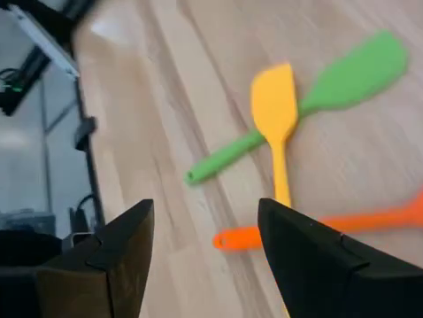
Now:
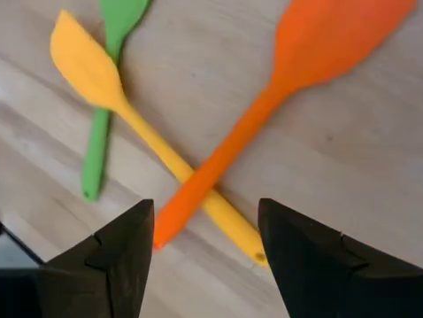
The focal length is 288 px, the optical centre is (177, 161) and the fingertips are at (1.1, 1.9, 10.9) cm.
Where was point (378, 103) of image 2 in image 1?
out of view
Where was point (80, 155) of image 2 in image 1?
[208, 150]
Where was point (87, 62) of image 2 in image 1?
[278, 101]
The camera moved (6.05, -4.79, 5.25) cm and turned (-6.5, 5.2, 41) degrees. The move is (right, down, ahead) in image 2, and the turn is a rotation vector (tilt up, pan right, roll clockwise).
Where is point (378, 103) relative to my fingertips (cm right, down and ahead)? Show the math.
Same point in image 1: out of view, so can't triangulate
Estimated depth ≈ 12.4 cm
Right of the camera ≈ 8.8 cm
Down from the camera ≈ -2.6 cm
From the fingertips = (right, down, depth) - fingertips = (8.8, -2.6, 12.4) - (1.1, 1.9, 10.9) = (7.7, -4.5, 1.5) cm
Between the fingers? no
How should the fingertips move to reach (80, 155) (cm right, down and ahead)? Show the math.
Same point in image 1: (208, 150)
Lens distortion: small
Without the rotation = (208, 150) rotated by (6.5, -5.2, -41) degrees = (158, 111)
Disparity in x = 158 - 80 = 78 px
Pixels from centre = 158 - 177 = -19 px
Depth = (focal length × move right - pixels from centre × move ahead) / disparity = (288 × 6.05 - (-19) × 5.25) / 78 = (1742.4 - (-99.75)) / 78 = 1842.15 / 78 = 23.6 cm
Right of the camera = (x - centre x) × depth / focal length = (80 - 177) × 23.6 / 288 = -7.9 cm
Down from the camera = (y - centre y) × depth / focal length = (155 - 161) × 23.6 / 288 = -0.5 cm
From the fingertips = (right, down, depth) - fingertips = (-7.9, -0.5, 23.6) - (1.1, 1.9, 10.9) = (-9.0, -2.4, 12.7) cm
Between the fingers? no
